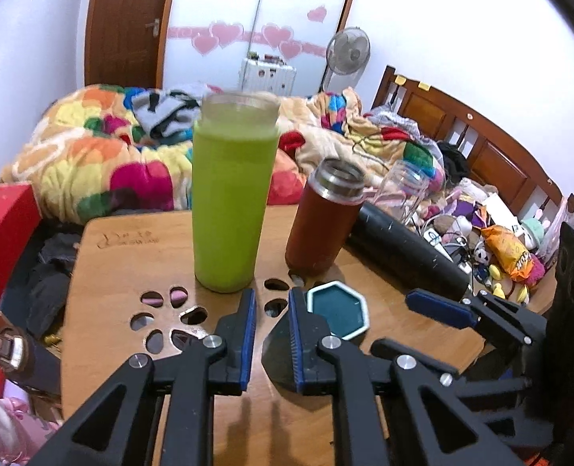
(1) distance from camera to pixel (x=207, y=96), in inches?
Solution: 5.3 in
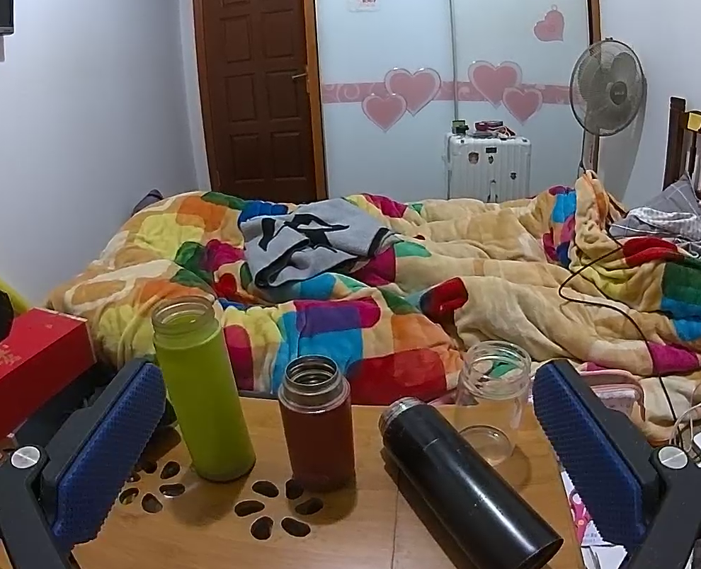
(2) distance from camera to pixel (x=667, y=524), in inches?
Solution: 2.0 in
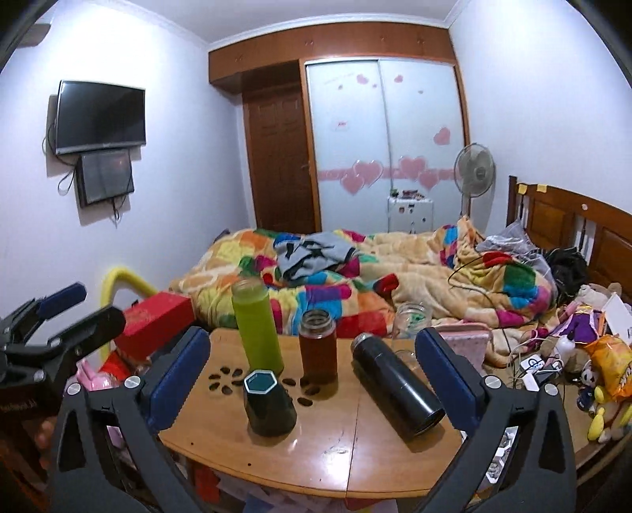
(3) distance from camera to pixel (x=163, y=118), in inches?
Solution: 56.8 in
